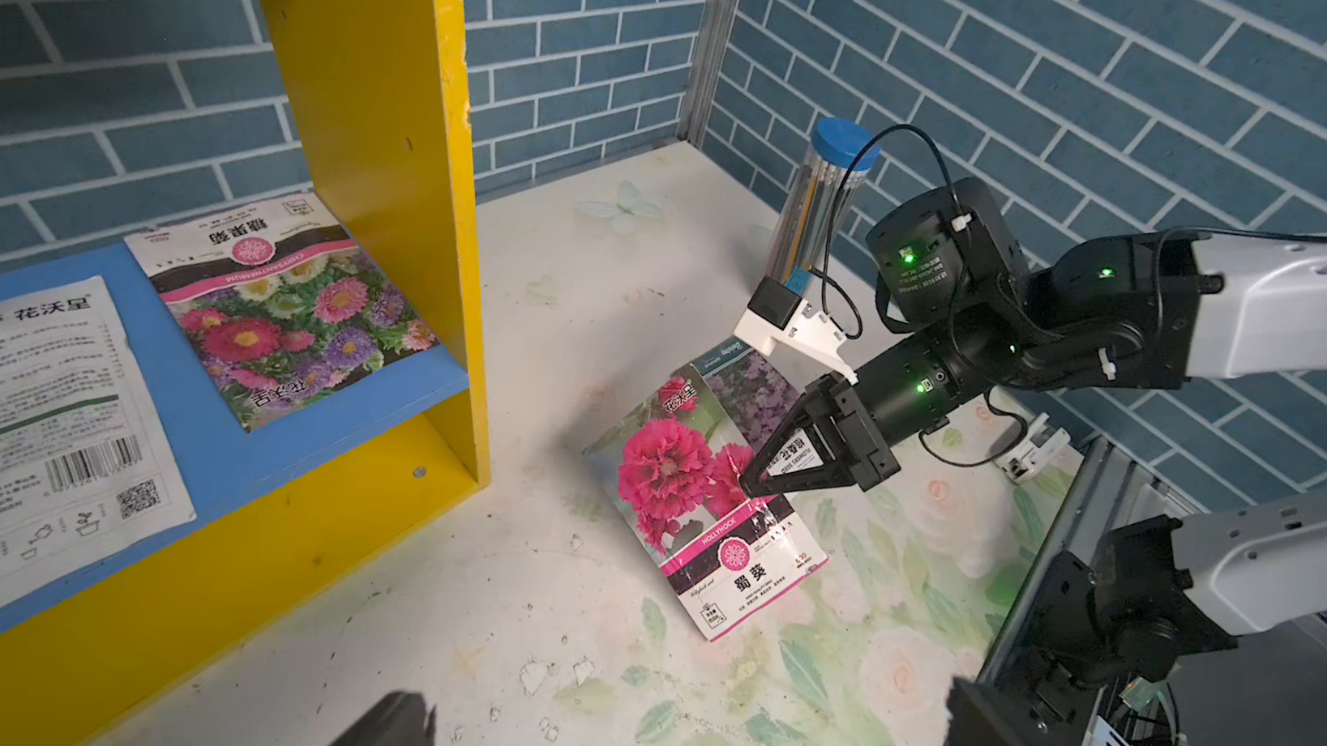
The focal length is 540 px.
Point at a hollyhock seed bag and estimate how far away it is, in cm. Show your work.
Pixel: (732, 549)
Opposite edges: (662, 385), (797, 583)
Size in the image = √((797 - 662)² + (583 - 385)²) = 240 px
Real size ≈ 17.5 cm
Depth = focal length × real size / size in the image = 540 × 17.5 / 240 = 39.4 cm
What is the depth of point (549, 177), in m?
0.73
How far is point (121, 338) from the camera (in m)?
0.30
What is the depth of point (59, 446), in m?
0.26
